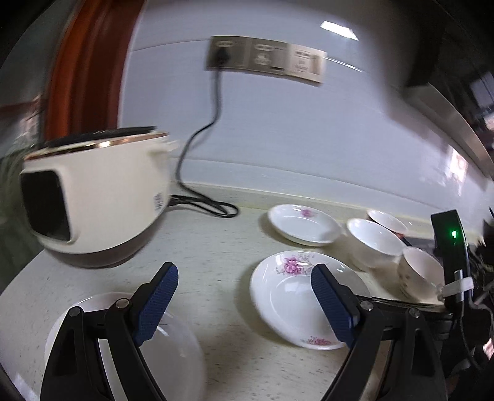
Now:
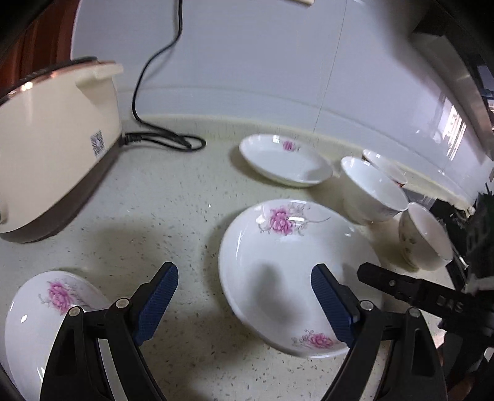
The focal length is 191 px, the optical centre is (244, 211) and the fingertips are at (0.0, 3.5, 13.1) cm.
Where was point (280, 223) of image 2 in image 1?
[292, 268]
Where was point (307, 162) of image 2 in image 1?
[322, 226]
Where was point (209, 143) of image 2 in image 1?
[242, 211]
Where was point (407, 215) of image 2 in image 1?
[403, 258]
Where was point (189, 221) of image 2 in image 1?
[225, 270]
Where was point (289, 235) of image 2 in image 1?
[298, 276]
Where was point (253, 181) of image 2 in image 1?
[278, 243]
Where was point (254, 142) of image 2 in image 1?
[279, 210]
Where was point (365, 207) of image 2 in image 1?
[367, 257]
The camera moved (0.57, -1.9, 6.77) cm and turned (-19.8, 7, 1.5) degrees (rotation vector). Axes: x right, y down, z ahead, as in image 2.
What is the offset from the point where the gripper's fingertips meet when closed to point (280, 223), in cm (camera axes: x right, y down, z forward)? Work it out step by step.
Same point in image 1: (292, 268)
Lens distortion: too large to triangulate
Estimated depth: about 18.7 cm
Right of the camera = (x - centre x) * depth / focal length = (280 - 244) * 18.7 / 191 = 3.5 cm
Down from the camera = (y - centre y) * depth / focal length = (223 - 211) * 18.7 / 191 = 1.2 cm
Offset = (right, down, depth) - fingertips = (3.5, 1.2, 18.7) - (0.0, 3.5, 13.1) = (3.5, -2.3, 5.6) cm
Between the fingers? no
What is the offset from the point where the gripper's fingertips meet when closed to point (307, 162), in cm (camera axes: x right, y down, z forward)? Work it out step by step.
Same point in image 1: (322, 226)
Lens distortion: too large to triangulate
Estimated depth: about 32.0 cm
Right of the camera: about 11.2 cm
Down from the camera: about -8.7 cm
Offset = (right, down, depth) - fingertips = (11.2, -8.7, 32.0) - (0.0, 3.5, 13.1) = (11.2, -12.2, 18.9) cm
Between the fingers? no
